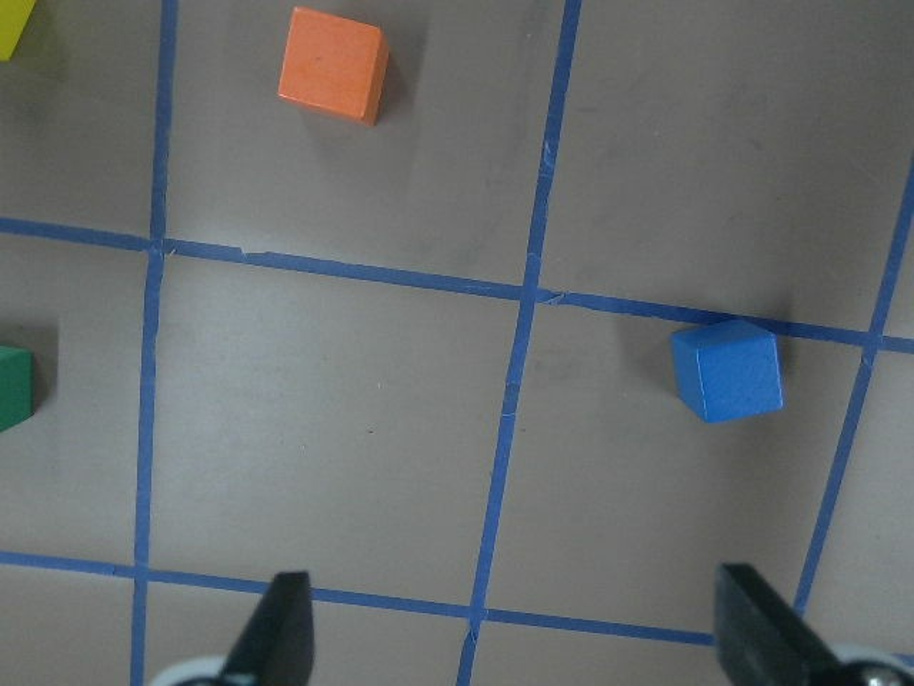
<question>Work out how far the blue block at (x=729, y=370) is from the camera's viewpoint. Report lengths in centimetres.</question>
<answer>40.2</answer>
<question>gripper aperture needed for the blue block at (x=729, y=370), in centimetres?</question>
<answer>6.2</answer>
